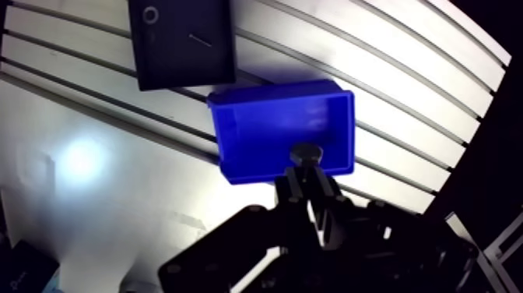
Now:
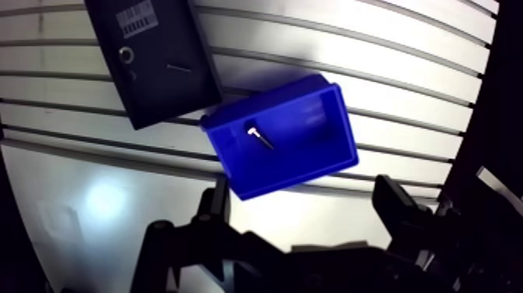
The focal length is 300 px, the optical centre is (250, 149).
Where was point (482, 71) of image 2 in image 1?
[482, 115]
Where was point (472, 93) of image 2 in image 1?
[468, 133]
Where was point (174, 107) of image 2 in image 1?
[185, 78]
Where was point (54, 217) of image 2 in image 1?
[30, 164]
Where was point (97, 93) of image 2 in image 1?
[109, 46]
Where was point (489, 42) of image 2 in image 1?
[494, 89]
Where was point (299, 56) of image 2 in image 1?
[318, 58]
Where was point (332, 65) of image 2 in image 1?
[347, 75]
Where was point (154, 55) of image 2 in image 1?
[178, 21]
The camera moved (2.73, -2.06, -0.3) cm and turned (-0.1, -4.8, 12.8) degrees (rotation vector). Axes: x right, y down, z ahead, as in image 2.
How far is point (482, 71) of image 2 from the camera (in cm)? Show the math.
In image 1: (482, 115)
Lens distortion: too large to triangulate
Depth by eye ~ 34.4 cm
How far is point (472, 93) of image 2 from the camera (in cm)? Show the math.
In image 1: (468, 133)
Lens distortion: too large to triangulate
Depth by eye ~ 36.1 cm
